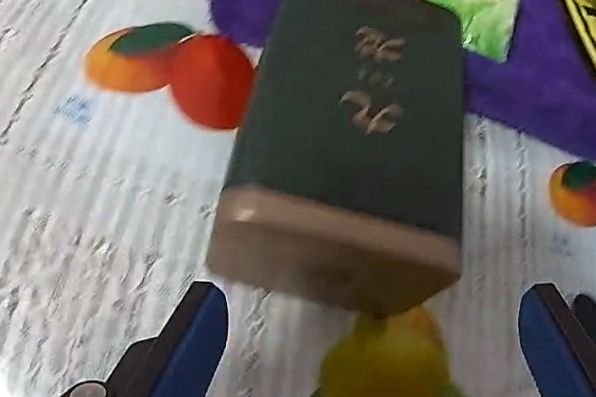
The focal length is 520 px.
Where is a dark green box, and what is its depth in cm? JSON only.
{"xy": [344, 137], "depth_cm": 16.5}
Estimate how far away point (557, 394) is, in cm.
8.9
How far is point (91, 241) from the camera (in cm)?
17.5
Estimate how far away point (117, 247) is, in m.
0.18
